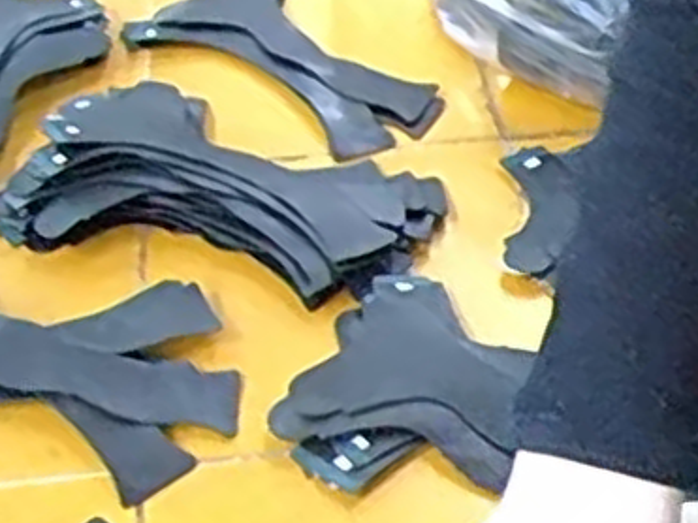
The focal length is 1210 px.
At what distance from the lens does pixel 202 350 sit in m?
0.568

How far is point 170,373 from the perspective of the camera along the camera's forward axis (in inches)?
21.64

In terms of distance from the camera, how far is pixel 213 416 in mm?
541

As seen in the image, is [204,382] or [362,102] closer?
[204,382]

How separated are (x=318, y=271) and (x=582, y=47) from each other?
7.36 inches

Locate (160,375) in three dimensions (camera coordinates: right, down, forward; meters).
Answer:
(-0.085, 0.052, 0.549)

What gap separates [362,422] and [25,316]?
0.575 ft

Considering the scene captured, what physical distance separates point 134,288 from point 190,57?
18.6 centimetres

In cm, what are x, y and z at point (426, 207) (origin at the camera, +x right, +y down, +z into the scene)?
(4.0, -2.8, 62.3)

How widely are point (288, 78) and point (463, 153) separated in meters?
0.118

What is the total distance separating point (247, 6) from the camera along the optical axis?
773 mm

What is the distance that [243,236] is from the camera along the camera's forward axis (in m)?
0.611

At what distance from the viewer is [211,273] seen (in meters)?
0.601

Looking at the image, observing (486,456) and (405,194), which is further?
(405,194)

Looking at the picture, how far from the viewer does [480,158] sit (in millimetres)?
665

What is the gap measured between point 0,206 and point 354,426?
23.2cm

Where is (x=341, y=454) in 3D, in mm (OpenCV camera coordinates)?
(-3, 82, 518)

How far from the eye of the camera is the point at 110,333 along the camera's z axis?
0.564 metres

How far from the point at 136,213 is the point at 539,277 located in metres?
0.207

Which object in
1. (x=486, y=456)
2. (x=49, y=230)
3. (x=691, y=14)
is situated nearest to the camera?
(x=691, y=14)

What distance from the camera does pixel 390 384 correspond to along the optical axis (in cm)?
53.3

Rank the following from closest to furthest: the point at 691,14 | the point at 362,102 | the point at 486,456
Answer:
1. the point at 691,14
2. the point at 486,456
3. the point at 362,102

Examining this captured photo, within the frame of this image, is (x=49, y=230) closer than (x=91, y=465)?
No
